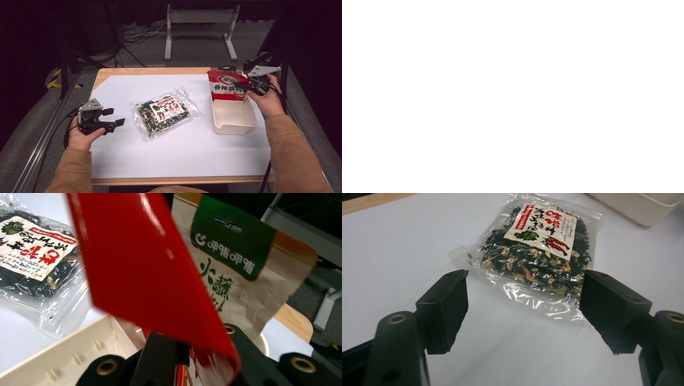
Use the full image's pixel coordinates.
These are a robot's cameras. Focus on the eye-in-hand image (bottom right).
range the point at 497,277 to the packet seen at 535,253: 64 mm
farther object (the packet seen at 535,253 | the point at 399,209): the point at 399,209
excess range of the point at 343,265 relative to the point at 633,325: 152 mm
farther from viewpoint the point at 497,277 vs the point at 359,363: the point at 497,277
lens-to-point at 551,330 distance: 211 mm
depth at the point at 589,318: 97 mm
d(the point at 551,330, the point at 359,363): 181 mm
